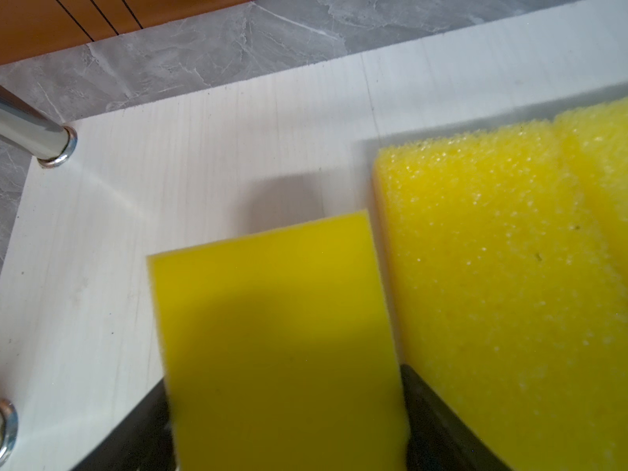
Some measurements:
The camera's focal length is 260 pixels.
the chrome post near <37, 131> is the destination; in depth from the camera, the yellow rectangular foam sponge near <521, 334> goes farther
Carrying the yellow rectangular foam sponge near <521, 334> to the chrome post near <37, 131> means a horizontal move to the left in the frame.
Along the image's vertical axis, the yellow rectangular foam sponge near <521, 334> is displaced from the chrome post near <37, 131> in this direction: down.
